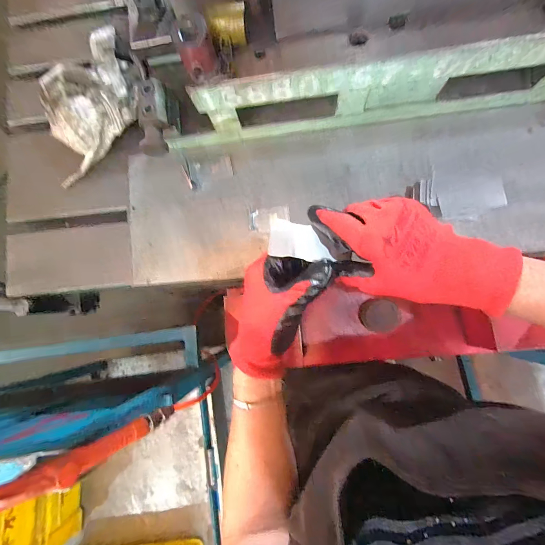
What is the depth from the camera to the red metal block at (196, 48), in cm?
32.5
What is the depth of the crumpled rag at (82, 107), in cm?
48.4
